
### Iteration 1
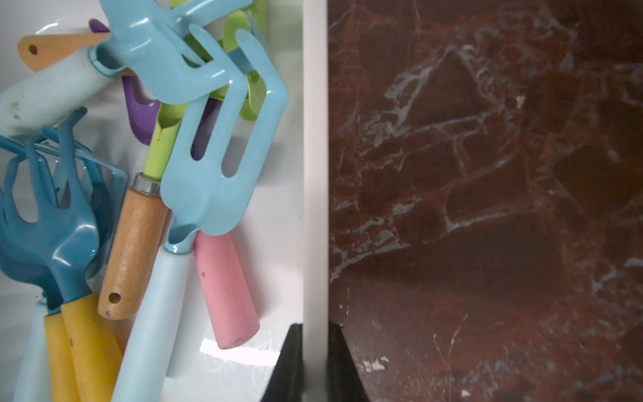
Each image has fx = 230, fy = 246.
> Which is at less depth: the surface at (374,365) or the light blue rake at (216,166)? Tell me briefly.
I'd say the light blue rake at (216,166).

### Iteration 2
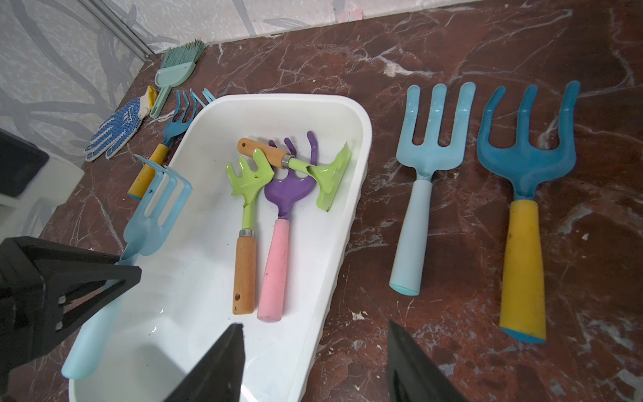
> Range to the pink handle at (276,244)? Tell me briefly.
Estimated at 10.1 in.
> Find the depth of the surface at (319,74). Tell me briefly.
The depth is 14.2 in.
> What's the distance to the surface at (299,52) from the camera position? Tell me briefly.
Its depth is about 15.6 in.

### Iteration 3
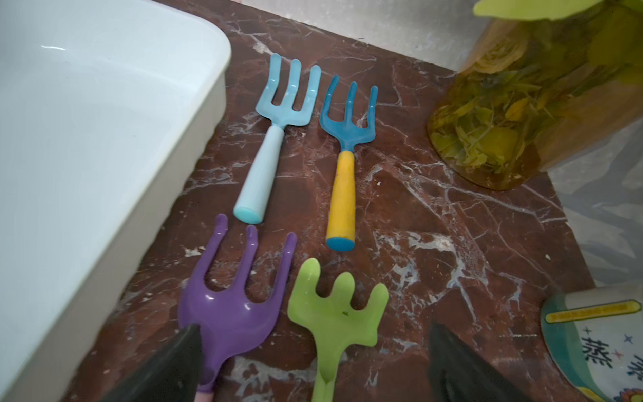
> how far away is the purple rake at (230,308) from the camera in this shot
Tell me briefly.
Roughly 6.6 in.
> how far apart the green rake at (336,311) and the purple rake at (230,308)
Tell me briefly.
It comes to 3.2 in.
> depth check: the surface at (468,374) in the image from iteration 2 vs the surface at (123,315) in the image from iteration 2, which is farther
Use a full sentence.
The surface at (123,315) in the image from iteration 2 is farther.
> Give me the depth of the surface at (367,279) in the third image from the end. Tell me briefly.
The depth is 5.6 in.
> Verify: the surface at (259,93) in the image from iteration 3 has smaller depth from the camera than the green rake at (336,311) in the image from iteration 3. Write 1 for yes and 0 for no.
0
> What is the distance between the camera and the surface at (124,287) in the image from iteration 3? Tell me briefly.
Close to 5.9 in.
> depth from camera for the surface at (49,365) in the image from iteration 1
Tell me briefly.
That's 5.3 in.
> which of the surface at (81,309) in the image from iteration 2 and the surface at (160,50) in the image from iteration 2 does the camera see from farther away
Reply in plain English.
Looks like the surface at (160,50) in the image from iteration 2.
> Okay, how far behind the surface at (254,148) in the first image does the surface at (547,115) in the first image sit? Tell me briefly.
Something like 0.8 in.
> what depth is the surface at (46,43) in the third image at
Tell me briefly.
Looks like 9.1 in.
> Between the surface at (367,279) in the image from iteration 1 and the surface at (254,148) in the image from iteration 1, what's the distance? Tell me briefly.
It comes to 3.8 in.
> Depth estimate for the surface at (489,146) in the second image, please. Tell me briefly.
Approximately 9.3 in.
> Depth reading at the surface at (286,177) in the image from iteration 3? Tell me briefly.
9.4 in.
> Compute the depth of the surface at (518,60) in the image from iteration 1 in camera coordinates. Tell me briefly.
I'd estimate 5.3 in.
